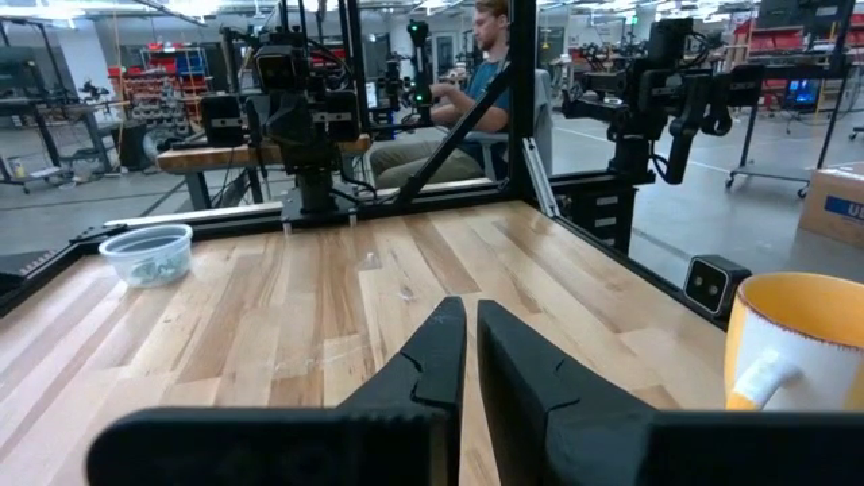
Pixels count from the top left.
Find: distance between gripper tips and the orange-yellow mug. (in inches)
Approx. 8.4 inches.
